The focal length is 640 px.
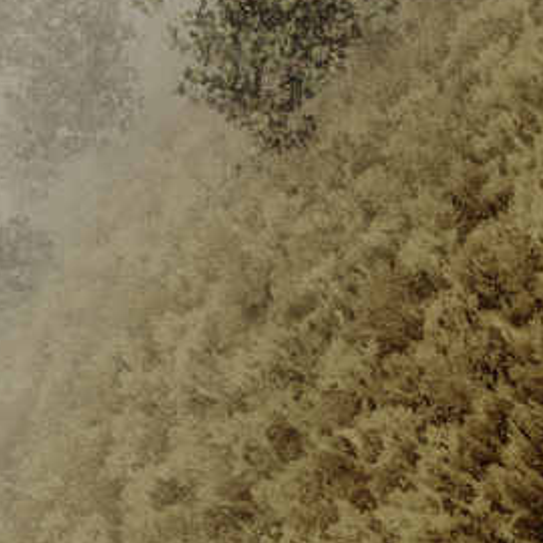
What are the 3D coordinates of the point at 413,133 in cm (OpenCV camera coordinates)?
(126, -116, 592)

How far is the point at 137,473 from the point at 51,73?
11.4m

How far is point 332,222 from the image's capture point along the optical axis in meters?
6.92

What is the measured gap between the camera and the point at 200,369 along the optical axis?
21.4 ft

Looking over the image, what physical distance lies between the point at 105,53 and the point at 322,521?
13.0 metres

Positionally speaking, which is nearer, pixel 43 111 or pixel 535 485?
pixel 535 485

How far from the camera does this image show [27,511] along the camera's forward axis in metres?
7.02

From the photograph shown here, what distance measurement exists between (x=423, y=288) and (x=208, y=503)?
99.3 inches

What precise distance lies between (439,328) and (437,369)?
0.56 meters

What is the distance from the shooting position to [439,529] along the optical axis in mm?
3151

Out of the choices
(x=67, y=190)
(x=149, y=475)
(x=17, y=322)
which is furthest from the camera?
(x=67, y=190)

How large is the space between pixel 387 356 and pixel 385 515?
1922mm

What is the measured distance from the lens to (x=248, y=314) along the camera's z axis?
738 cm

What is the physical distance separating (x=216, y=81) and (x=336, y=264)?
103 inches

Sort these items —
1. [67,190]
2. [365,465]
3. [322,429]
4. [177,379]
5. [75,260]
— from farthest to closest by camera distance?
[67,190] → [75,260] → [177,379] → [322,429] → [365,465]

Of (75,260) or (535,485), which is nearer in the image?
(535,485)

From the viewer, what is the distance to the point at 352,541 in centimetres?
382

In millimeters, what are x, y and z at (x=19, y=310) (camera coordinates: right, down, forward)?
(-5399, 944, 13988)

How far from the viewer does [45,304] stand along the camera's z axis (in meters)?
12.4

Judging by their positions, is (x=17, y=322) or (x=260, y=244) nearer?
(x=260, y=244)

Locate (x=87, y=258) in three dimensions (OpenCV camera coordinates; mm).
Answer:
(-3228, -136, 11599)

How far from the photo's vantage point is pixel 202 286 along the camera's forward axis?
8.05 metres

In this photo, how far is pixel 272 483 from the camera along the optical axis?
463 cm
